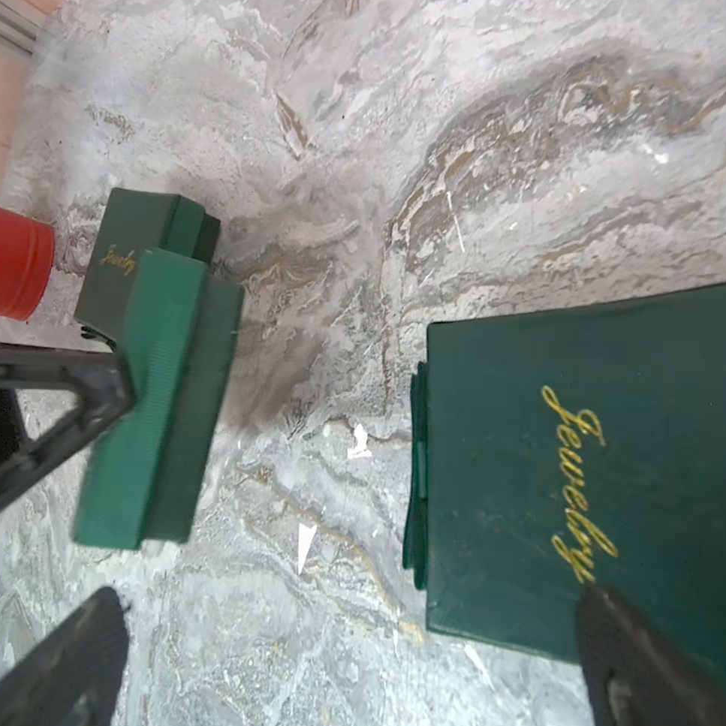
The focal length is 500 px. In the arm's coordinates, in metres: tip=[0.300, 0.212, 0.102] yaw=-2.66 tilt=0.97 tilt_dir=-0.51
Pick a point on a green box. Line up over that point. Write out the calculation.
Green box: pixel (599, 458)
Spot straight below the gripper: (486, 580)
Gap right in the image ≈ 0.032 m
Gap up in the image ≈ 0.029 m
Image right, in the arm's axes = (cos(yaw), sin(yaw)) = (cos(-2.66), sin(-2.66)) = (-0.886, -0.463)
Image up, in the arm's axes = (-sin(yaw), cos(yaw)) = (0.463, -0.886)
Move = gap right * image right + gap up * image up = 0.032 * (-0.886, -0.463) + 0.029 * (0.463, -0.886) = (-0.015, -0.041) m
Target = tip + move = (0.300, 0.212) + (-0.015, -0.041) = (0.285, 0.171) m
Distance to move = sqrt((-0.015)^2 + (-0.041)^2) = 0.044 m
Lined up before moving (within 0.02 m)? 0.044 >= 0.02, so no
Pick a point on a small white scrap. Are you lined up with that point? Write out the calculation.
Small white scrap: pixel (304, 530)
Spot straight below the gripper: (486, 580)
Gap right in the image ≈ -0.101 m
Gap up in the image ≈ 0.005 m
Image right, in the arm's axes = (cos(yaw), sin(yaw)) = (cos(-2.66), sin(-2.66)) = (-0.886, -0.463)
Image up, in the arm's axes = (-sin(yaw), cos(yaw)) = (0.463, -0.886)
Move = gap right * image right + gap up * image up = -0.101 * (-0.886, -0.463) + 0.005 * (0.463, -0.886) = (0.092, 0.042) m
Target = tip + move = (0.300, 0.212) + (0.092, 0.042) = (0.392, 0.254) m
Distance to move = sqrt(0.092^2 + 0.042^2) = 0.101 m
Lined up (within 0.02 m)? 0.101 >= 0.02, so no
